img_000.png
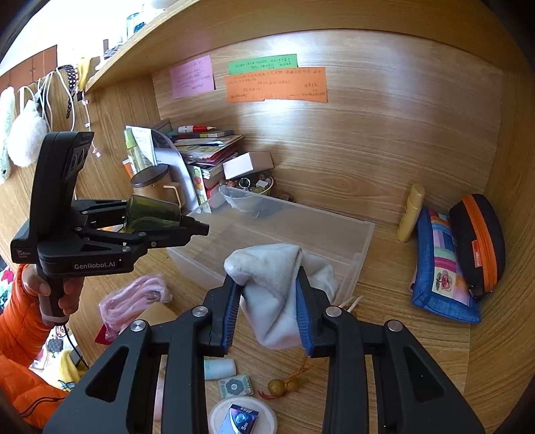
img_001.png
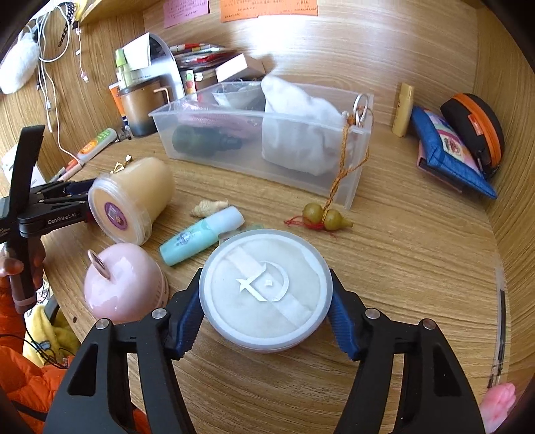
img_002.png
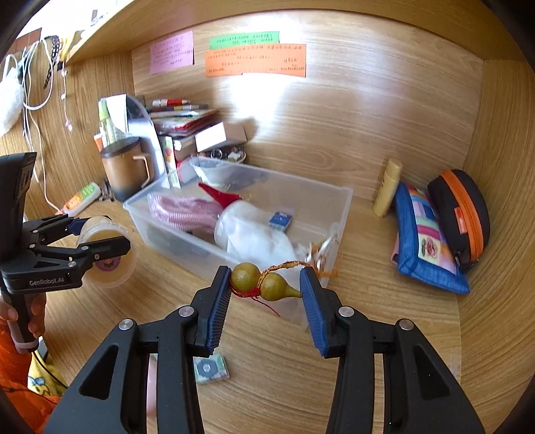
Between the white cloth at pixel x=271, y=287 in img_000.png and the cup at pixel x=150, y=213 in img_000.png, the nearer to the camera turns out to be the white cloth.
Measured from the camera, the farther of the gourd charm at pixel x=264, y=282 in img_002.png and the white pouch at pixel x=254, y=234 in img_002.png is the white pouch.
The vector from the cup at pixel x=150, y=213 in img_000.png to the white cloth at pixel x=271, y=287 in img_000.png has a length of 14 centimeters.
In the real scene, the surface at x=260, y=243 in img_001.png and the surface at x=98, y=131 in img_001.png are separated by 54 centimeters, point to point.
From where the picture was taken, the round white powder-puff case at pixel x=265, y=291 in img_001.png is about 9 centimeters away.
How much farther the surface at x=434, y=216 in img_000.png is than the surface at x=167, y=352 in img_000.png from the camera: 19 centimeters.
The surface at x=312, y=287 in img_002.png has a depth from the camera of 9 centimeters.
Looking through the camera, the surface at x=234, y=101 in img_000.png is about 37 centimeters away.
